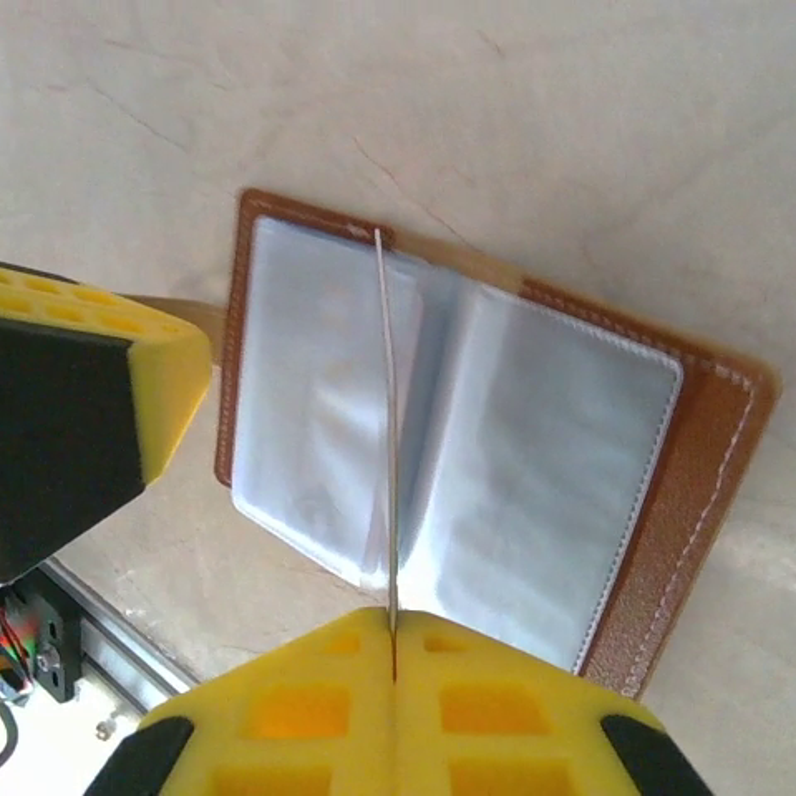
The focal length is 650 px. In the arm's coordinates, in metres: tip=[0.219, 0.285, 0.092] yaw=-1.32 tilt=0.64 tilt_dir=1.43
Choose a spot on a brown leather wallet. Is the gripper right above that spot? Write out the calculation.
Brown leather wallet: pixel (728, 390)
Spot straight below the gripper: (565, 496)
Offset right in the image ≈ 0.031 m
Offset up in the image ≈ 0.027 m
Image right, in the arm's axes = (cos(yaw), sin(yaw)) = (cos(-1.32), sin(-1.32)) = (0.248, -0.969)
Image up, in the arm's axes = (-sin(yaw), cos(yaw)) = (0.969, 0.248)
Move = offset right × image right + offset up × image up = 0.031 × (0.248, -0.969) + 0.027 × (0.969, 0.248) = (0.034, -0.023) m
New position = tip + move = (0.219, 0.285) + (0.034, -0.023) = (0.253, 0.262) m
Length of the move = √(0.034² + (-0.023)²) = 0.041 m
Lined up (within 0.02 m)? 0.041 ≥ 0.02, so no
